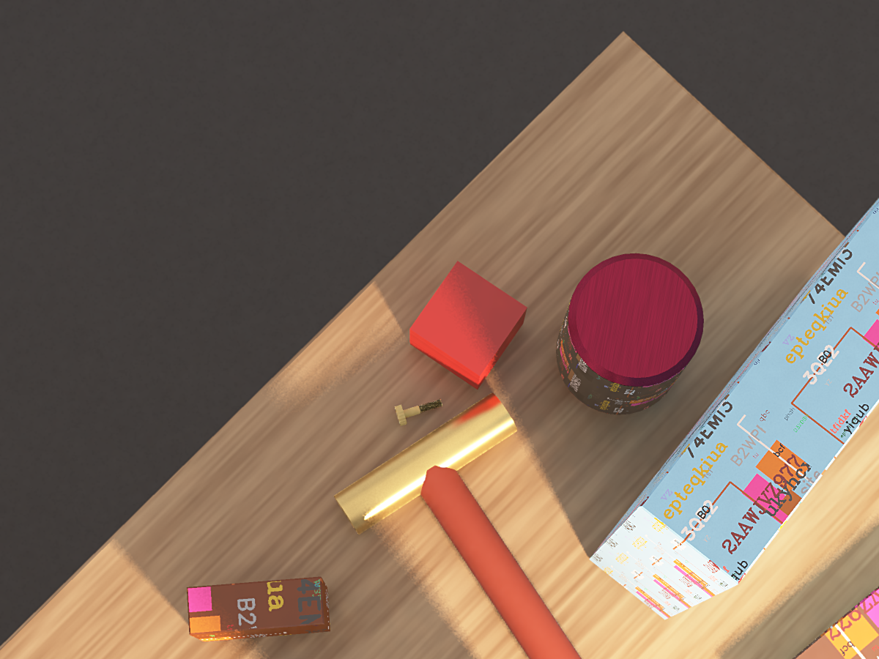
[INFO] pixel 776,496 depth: 0.96 m
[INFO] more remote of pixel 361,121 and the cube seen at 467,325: pixel 361,121
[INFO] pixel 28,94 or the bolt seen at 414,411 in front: the bolt seen at 414,411
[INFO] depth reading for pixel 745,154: 1.29 m
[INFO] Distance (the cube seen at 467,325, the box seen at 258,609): 0.20 m
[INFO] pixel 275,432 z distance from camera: 1.25 m
